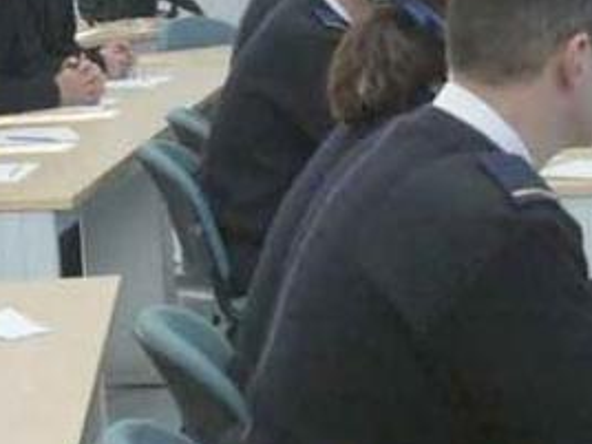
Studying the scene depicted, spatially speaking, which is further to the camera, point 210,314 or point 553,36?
point 210,314

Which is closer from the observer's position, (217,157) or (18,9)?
(217,157)

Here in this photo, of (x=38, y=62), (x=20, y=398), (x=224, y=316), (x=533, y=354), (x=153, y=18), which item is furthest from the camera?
(x=153, y=18)

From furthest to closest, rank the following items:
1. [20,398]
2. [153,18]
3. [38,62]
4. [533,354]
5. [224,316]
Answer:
[153,18] > [38,62] > [224,316] > [20,398] > [533,354]

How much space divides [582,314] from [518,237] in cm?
12

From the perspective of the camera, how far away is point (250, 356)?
9.79 ft

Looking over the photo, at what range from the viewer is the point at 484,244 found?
2.10 meters

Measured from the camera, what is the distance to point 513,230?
2097mm

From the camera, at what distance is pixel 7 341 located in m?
3.13

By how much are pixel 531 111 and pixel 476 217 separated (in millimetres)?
340

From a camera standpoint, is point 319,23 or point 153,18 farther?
point 153,18

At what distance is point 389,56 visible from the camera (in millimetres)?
3160

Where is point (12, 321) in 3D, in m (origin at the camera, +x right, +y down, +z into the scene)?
(-0.45, 0.16, 3.23)

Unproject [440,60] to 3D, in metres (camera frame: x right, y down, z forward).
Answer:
(0.23, -0.26, 3.17)

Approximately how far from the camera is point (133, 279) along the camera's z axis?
19.0 feet

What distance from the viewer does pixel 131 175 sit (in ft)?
18.9

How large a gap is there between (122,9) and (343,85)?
6130 millimetres

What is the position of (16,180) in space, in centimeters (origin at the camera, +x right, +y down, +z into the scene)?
(-62, -9, 459)

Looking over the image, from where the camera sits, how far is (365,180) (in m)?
2.23

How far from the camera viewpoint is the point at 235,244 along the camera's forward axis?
14.4 ft

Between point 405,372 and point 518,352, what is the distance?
0.43 ft

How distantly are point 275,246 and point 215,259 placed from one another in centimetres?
117

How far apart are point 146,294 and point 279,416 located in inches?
140
